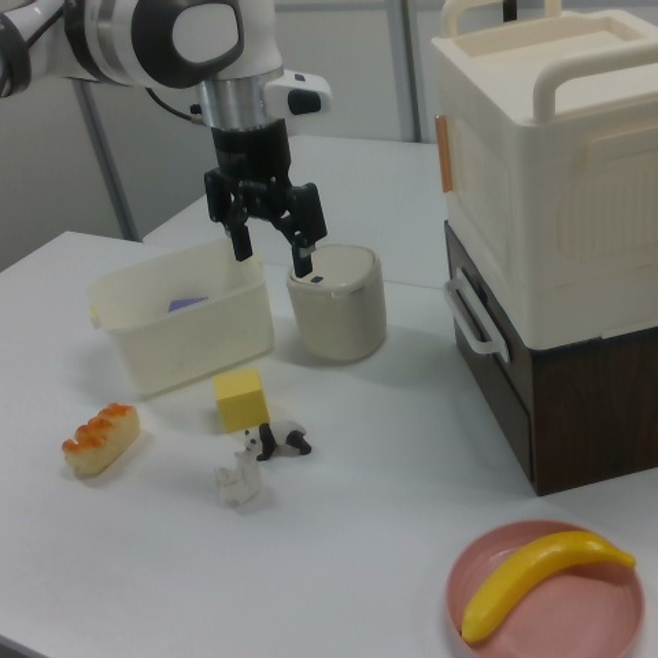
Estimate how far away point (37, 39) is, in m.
0.722
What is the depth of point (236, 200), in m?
0.881
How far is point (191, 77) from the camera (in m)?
0.721
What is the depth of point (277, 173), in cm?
84.3
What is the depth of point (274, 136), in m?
0.827
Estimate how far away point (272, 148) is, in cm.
83.0
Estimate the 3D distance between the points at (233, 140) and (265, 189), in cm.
6.4
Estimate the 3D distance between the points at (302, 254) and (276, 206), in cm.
5.7
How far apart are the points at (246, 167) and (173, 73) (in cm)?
14.2
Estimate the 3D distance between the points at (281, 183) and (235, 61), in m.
0.132
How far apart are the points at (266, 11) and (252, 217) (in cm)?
21.6
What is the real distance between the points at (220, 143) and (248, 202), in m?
0.077
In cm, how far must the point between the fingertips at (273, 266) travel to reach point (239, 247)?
4.7
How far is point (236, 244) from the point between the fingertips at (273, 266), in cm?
4.9
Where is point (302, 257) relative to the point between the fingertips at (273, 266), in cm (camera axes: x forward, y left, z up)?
-4.7, -3.7, 0.7
